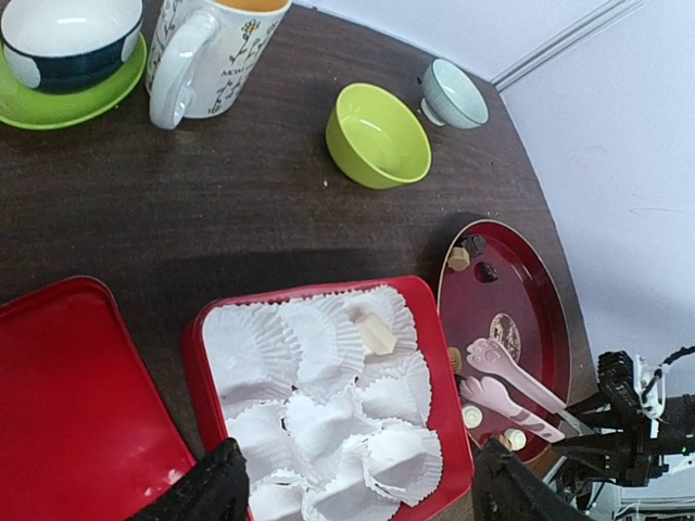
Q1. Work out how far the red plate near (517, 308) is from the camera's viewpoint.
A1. Roughly 18.0 in

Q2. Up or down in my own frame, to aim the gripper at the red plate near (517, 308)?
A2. Down

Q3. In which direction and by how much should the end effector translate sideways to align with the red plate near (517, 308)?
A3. Right by 8.3 in

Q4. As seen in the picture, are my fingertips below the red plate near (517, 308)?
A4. Yes

